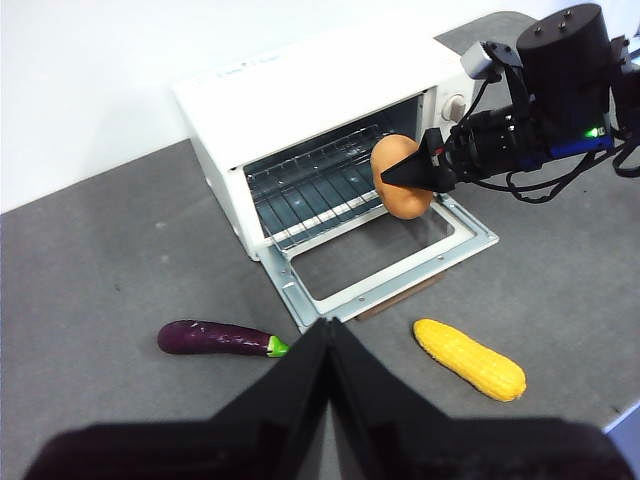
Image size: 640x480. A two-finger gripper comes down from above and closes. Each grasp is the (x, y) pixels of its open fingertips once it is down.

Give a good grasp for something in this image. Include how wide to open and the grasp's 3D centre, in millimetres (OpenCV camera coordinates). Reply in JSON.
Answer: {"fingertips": [[443, 388], [494, 344]], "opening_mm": 85, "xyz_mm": [165, 146, 530]}

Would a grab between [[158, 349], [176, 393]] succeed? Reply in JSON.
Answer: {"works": false, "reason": "finger_hits_object"}

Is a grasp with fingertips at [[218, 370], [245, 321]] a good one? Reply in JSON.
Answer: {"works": true}

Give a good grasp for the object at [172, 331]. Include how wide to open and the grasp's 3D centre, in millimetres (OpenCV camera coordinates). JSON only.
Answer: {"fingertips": [[211, 369], [221, 318]], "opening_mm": 71, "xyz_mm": [-142, 131, 583]}

